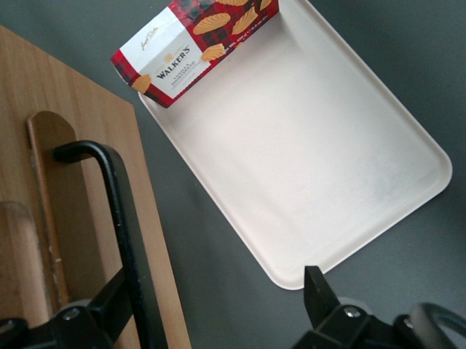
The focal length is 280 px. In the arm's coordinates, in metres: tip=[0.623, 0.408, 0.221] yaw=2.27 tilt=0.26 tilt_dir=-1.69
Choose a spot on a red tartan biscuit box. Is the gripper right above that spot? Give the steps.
Red tartan biscuit box: at (193, 34)
Where the gripper would land: (261, 222)
Gap right in the image ≈ -0.066 m
Gap up in the image ≈ 0.229 m
Image right, in the arm's axes = (cos(yaw), sin(yaw)) = (cos(2.27), sin(2.27)) = (-0.644, 0.765)
Image up, in the arm's axes = (-sin(yaw), cos(yaw)) = (-0.765, -0.644)
Move = gap right * image right + gap up * image up = -0.066 * (-0.644, 0.765) + 0.229 * (-0.765, -0.644) = (-0.133, -0.198) m
Goal = tip + move = (0.623, 0.408) + (-0.133, -0.198) = (0.490, 0.210) m
Distance to move = sqrt((-0.133)^2 + (-0.198)^2) = 0.239 m
Lined up (within 0.02 m)? 0.239 >= 0.02, so no
